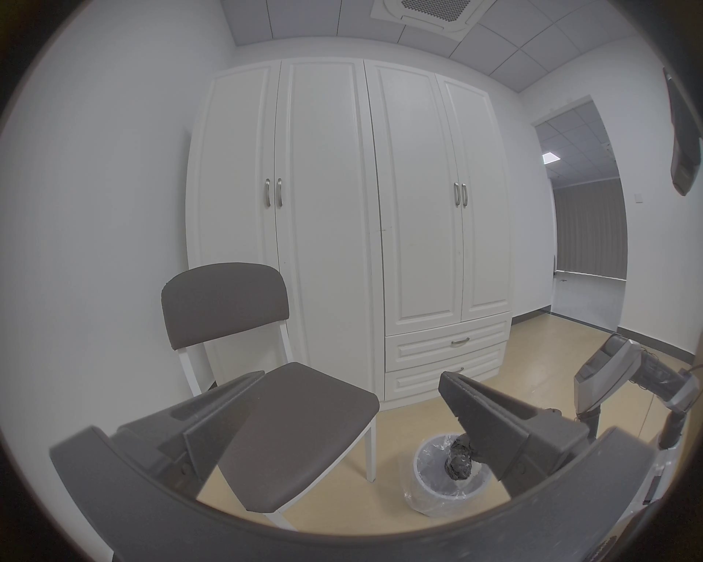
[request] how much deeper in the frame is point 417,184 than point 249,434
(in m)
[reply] 0.407 m
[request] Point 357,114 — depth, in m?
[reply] 0.636 m
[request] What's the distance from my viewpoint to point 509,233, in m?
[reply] 0.820 m
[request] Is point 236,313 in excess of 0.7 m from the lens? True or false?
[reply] false
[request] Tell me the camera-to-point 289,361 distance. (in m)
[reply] 0.645 m
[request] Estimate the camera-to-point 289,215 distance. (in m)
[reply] 0.665 m
